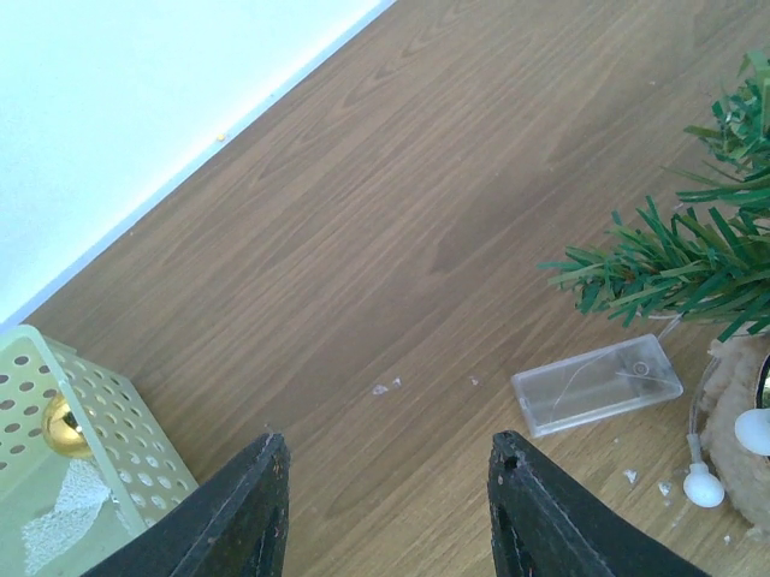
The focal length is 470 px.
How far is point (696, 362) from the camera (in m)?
0.245
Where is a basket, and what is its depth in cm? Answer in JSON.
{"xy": [148, 480], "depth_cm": 24.0}
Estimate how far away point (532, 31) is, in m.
0.372
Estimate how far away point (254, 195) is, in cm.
37.5
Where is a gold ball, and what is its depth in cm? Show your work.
Position in the image: (63, 433)
Edges: (48, 405), (75, 456)
Apparent size = sqrt((75 - 48)**2 + (456 - 405)**2) = 58 px
Real size ~ 3.5 cm
Distance from the camera = focal length * real size / apparent size = 470 * 3.5 / 58 = 28.4 cm
